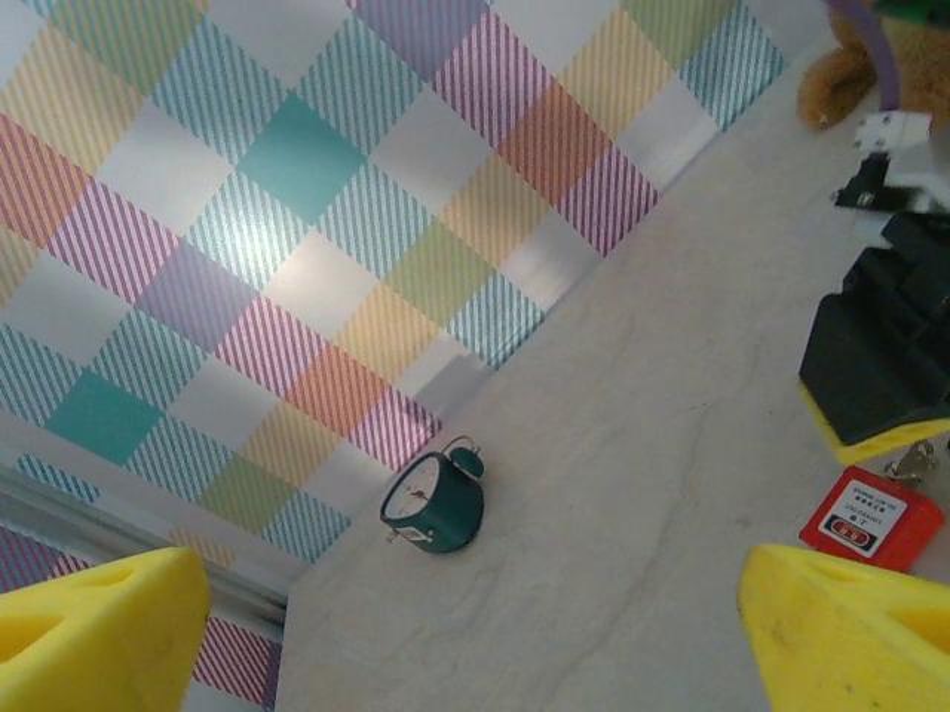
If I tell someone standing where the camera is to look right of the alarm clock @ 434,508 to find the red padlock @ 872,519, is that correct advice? Yes
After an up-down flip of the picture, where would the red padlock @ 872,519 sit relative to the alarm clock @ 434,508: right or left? Right
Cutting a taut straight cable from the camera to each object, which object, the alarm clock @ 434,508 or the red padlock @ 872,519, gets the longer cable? The alarm clock
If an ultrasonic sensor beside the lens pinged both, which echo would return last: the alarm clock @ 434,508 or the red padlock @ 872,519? The alarm clock
